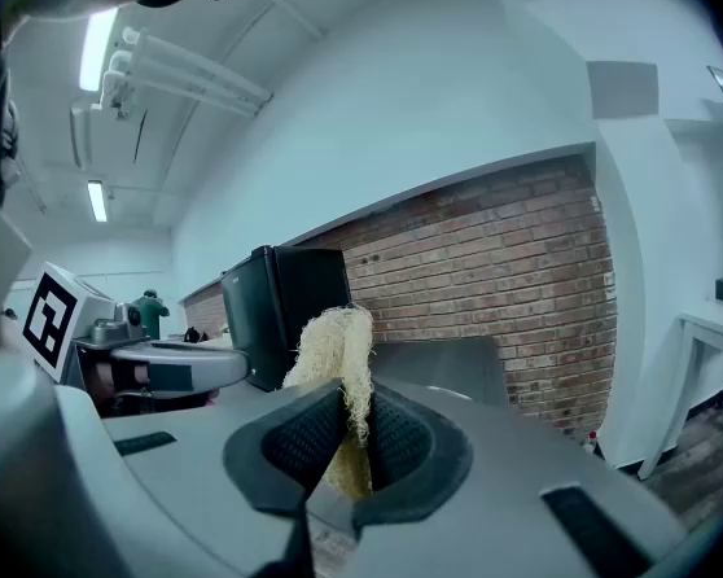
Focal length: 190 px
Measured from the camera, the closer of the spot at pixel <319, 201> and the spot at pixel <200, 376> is the spot at pixel <200, 376>.
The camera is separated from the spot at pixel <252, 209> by 128.6 centimetres.
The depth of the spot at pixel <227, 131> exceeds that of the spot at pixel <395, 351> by 60.0 centimetres.
